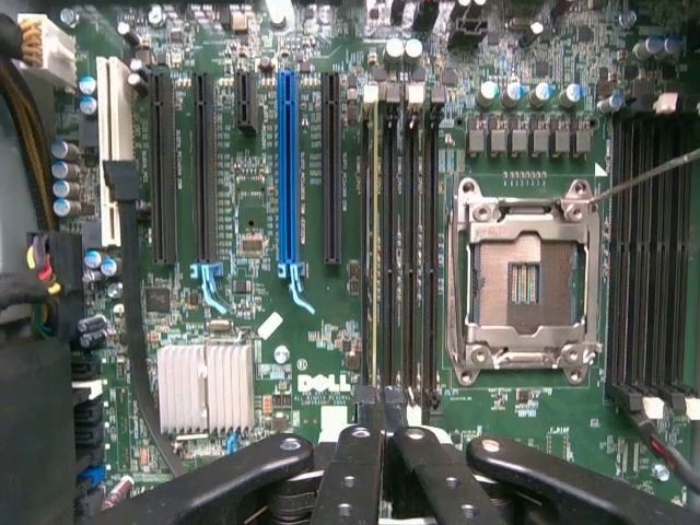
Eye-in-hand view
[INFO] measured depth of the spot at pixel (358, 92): 0.21 meters
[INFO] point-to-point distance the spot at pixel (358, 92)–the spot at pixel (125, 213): 0.12 meters
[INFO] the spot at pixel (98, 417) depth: 0.21 meters
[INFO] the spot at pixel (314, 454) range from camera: 0.10 meters
